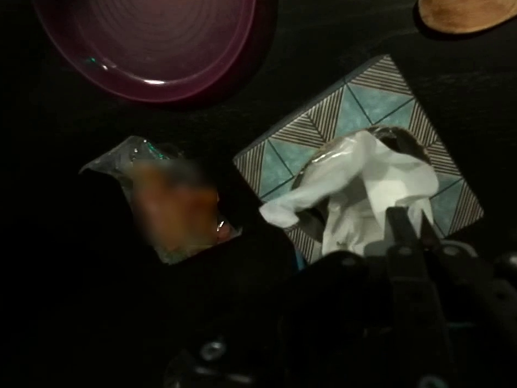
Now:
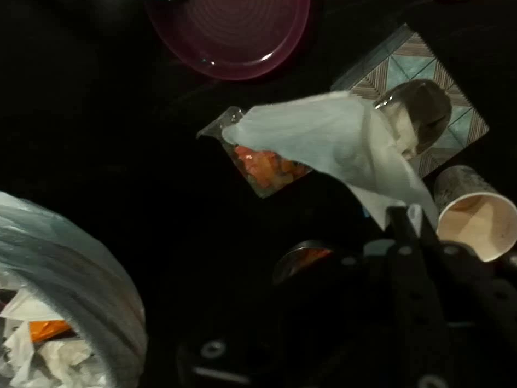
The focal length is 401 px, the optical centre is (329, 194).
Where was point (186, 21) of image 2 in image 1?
[87, 15]
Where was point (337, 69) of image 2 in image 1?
[285, 105]
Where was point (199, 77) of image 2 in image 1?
[100, 93]
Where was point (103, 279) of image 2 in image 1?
out of view
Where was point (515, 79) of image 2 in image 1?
[516, 148]
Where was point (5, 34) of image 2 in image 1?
out of view
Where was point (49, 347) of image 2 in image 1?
out of view
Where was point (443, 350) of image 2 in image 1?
on the gripper
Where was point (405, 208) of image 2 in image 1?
on the gripper
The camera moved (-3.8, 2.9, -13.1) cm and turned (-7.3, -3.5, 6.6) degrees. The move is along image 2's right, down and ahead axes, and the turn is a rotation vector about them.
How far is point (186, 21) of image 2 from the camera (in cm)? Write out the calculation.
Same point in image 1: (87, 15)
Lens distortion: small
Without the rotation = (87, 15) rotated by (7.3, 3.5, -6.6) degrees = (83, -13)
Parallax in x = 83 - 186 = -103 px
Pixels from centre = 83 - 329 = -246 px
Depth = (focal length * move right - pixels from centre * move ahead) / parallax = (401 * (-3.8) - (-246) * (-13.1)) / (-103) = (-1523.8 - 3222.6) / (-103) = -4746.4 / (-103) = 46.1 cm
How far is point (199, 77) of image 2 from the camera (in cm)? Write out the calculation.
Same point in image 1: (100, 93)
Lens distortion: small
Without the rotation = (100, 93) rotated by (7.3, 3.5, -6.6) degrees = (111, 67)
Parallax in x = 111 - 199 = -88 px
Pixels from centre = 111 - 329 = -218 px
Depth = (focal length * move right - pixels from centre * move ahead) / parallax = (401 * (-3.8) - (-218) * (-13.1)) / (-88) = (-1523.8 - 2855.8) / (-88) = -4379.6 / (-88) = 49.8 cm
